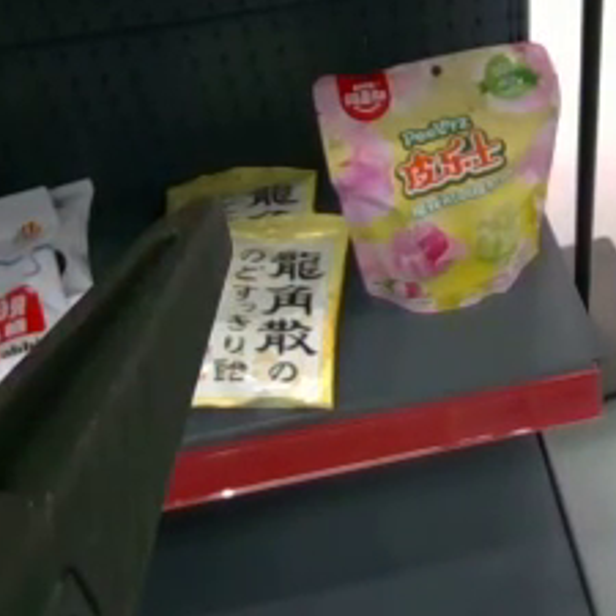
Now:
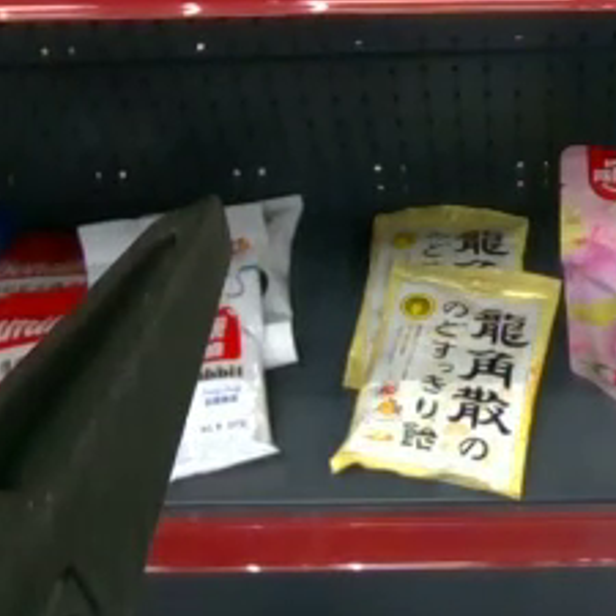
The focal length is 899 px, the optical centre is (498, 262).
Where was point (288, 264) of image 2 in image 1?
[86, 242]
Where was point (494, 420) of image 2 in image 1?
[299, 344]
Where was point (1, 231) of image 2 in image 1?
out of view
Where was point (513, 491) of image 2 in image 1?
[325, 402]
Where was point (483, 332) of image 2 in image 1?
[281, 271]
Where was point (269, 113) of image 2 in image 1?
[40, 100]
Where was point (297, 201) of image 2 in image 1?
[87, 184]
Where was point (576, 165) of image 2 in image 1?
[327, 93]
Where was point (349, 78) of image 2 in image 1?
[114, 55]
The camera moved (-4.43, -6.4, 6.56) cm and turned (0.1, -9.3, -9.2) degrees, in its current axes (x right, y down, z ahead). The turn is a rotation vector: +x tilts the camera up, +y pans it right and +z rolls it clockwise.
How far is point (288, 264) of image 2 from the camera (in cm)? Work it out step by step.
In image 1: (86, 242)
Lens distortion: small
Corrected for the turn = (86, 242) rotated by (-0.1, 9.3, 9.2) degrees = (259, 194)
Shift in y = 194 − 264 = -70 px
Pixels from centre = 194 − 262 = -68 px
Depth = (focal length × move down − pixels from centre × move ahead) / shift = (899 × (-6.4) − (-68) × 6.56) / (-70) = (-5753.6 − (-446.08)) / (-70) = -5307.52 / (-70) = 75.8 cm
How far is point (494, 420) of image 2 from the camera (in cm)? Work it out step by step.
In image 1: (299, 344)
Lens distortion: small
Corrected for the turn = (299, 344) rotated by (-0.1, 9.3, 9.2) degrees = (437, 323)
Shift in y = 323 − 420 = -97 px
Pixels from centre = 323 − 262 = 61 px
Depth = (focal length × move down − pixels from centre × move ahead) / shift = (899 × (-6.4) − 61 × 6.56) / (-97) = (-5753.6 − 400.16) / (-97) = -6153.76 / (-97) = 63.4 cm
